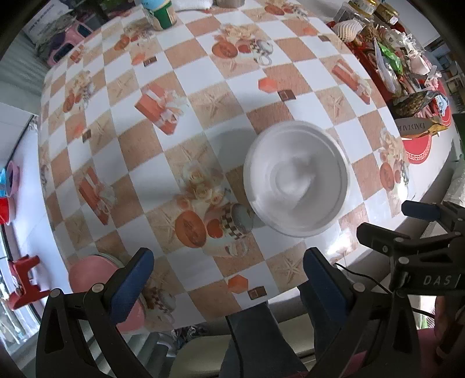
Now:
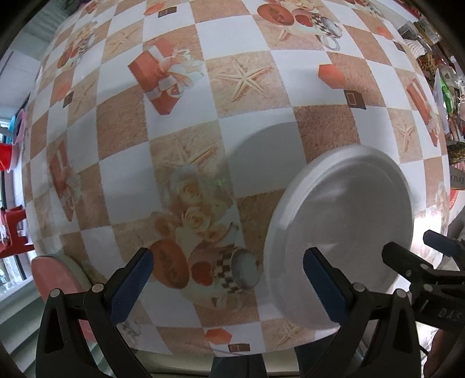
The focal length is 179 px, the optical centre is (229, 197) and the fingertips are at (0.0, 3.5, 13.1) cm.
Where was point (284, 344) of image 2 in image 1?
[292, 280]
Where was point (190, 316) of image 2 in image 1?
[213, 270]
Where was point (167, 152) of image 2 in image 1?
[177, 156]
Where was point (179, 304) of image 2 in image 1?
[203, 261]
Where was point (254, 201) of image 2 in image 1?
[235, 172]
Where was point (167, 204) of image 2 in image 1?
[183, 187]
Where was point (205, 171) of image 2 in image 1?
[202, 162]
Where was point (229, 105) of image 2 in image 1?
[208, 121]
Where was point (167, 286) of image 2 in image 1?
[192, 248]
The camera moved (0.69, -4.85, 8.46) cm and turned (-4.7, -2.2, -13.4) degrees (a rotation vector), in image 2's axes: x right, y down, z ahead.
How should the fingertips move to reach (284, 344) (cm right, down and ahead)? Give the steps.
Same point in image 1: (292, 280)
Lens distortion: too large to triangulate
Depth ≈ 14.7 cm
Right of the camera ≈ 6.4 cm
Down from the camera ≈ 16.8 cm
From the fingertips = (right, down, depth) - fingertips = (6.4, 16.8, 14.7) - (0.0, 3.5, 13.1) = (6.4, 13.3, 1.6) cm
Would the fingertips close on that exact spot? no
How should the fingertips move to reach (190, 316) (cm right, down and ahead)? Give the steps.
Same point in image 1: (213, 270)
Lens distortion: too large to triangulate
Depth ≈ 15.0 cm
Right of the camera ≈ -3.9 cm
Down from the camera ≈ 12.1 cm
From the fingertips = (right, down, depth) - fingertips = (-3.9, 12.1, 15.0) - (0.0, 3.5, 13.1) = (-3.9, 8.6, 1.9) cm
Would the fingertips close on that exact spot? no
